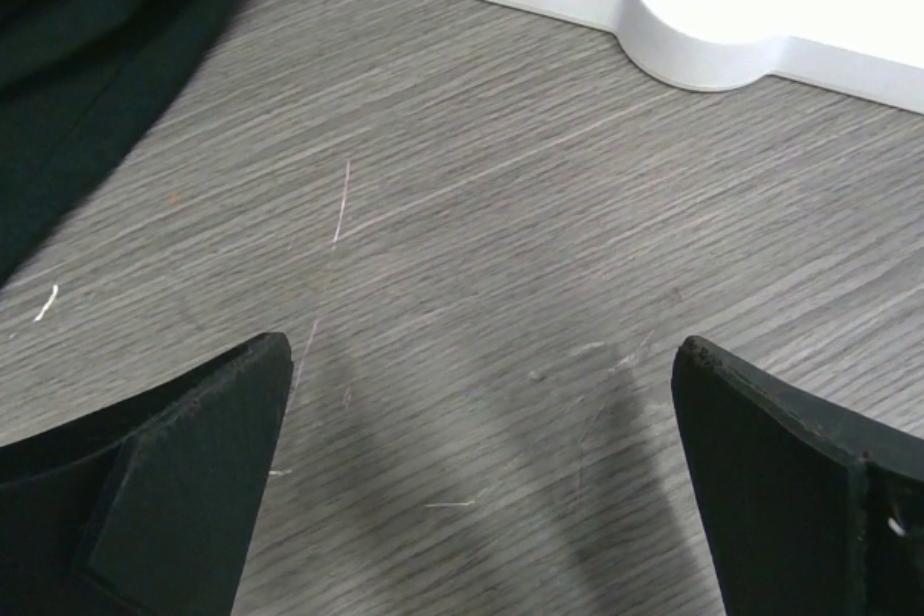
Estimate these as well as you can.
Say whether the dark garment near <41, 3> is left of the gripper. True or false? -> true
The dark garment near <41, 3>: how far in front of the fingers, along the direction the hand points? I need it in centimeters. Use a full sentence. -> Ignoring sideways offset, the dark garment near <41, 3> is ahead of the fingertips along the gripper's pointing direction by 10.1cm.
